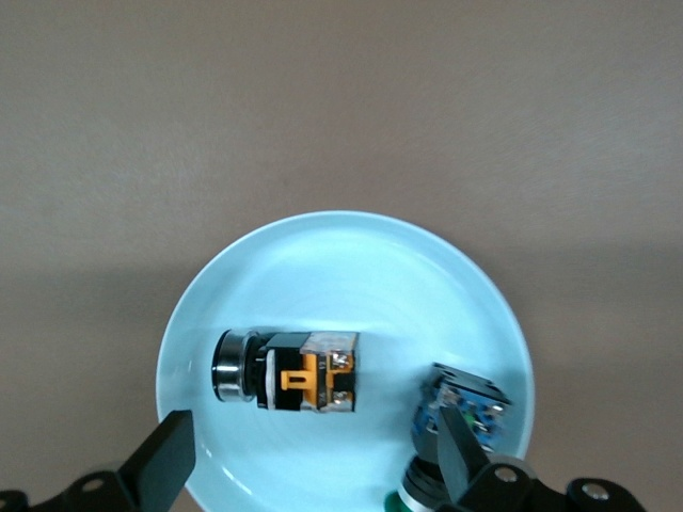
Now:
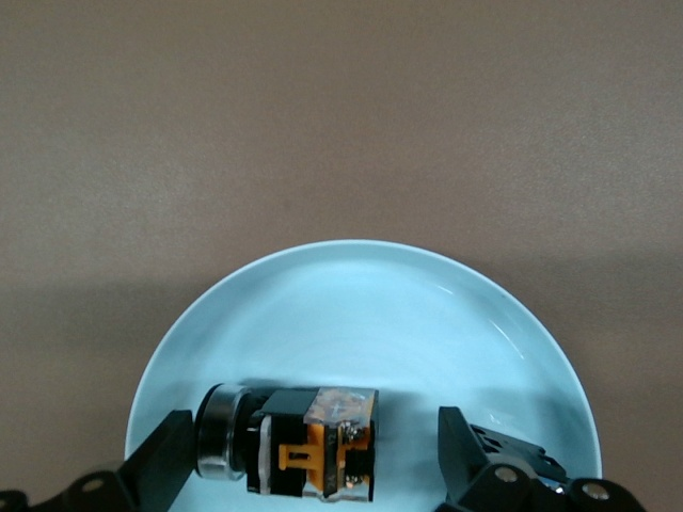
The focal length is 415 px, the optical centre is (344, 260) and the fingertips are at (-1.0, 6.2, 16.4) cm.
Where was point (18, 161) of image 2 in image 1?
[59, 143]
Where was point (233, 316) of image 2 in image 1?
[241, 274]
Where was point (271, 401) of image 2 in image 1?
[273, 340]
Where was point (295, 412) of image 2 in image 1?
[293, 346]
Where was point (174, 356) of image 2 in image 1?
[193, 307]
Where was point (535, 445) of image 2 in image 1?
[484, 378]
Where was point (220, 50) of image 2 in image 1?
[229, 49]
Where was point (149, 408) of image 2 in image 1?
[174, 349]
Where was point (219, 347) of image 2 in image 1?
[229, 300]
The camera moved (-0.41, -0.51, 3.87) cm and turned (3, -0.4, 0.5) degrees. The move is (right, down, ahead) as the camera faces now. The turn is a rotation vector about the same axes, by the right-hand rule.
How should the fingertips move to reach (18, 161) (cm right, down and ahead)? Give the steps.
Match in image 1: (59, 143)
Lens distortion: small
Without the rotation = (59, 143) rotated by (-3, 0.4, -0.5) degrees = (66, 169)
Shift in x = 66 − 18 = 48 px
Pixels from centre = 66 − 344 = -278 px
Depth = (focal length × move right − pixels from centre × move ahead) ÷ shift = (415 × (-0.41) − (-278) × 3.87) ÷ 48 = (-170.15 − (-1075.86)) ÷ 48 = 905.71 ÷ 48 = 18.9 cm
Right of the camera ≈ -15.0 cm
Down from the camera ≈ -4.6 cm
From the fingertips = (right, down, depth) − fingertips = (-15.0, -4.6, 18.9) − (-1.0, 6.2, 16.4) = (-14.0, -10.8, 2.5) cm
If I closed now, would that point be between the fingertips? no
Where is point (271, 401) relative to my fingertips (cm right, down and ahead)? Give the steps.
Match in image 1: (273, 340)
Lens distortion: small
Without the rotation = (273, 340) rotated by (-3, 0.4, -0.5) degrees = (276, 363)
Shift in y = 363 − 401 = -38 px
Pixels from centre = 363 − 260 = 103 px
Depth = (focal length × move down − pixels from centre × move ahead) ÷ shift = (415 × (-0.51) − 103 × 3.87) ÷ (-38) = (-211.65 − 398.61) ÷ (-38) = -610.26 ÷ (-38) = 16.1 cm
Right of the camera = (x − centre x) × depth ÷ focal length = (271 − 344) × 16.1 ÷ 415 = -2.8 cm
Down from the camera = (y − centre y) × depth ÷ focal length = (401 − 260) × 16.1 ÷ 415 = 5.5 cm
From the fingertips = (right, down, depth) − fingertips = (-2.8, 5.5, 16.1) − (-1.0, 6.2, 16.4) = (-1.8, -0.7, -0.3) cm
If I closed now, would that point be between the fingertips? yes
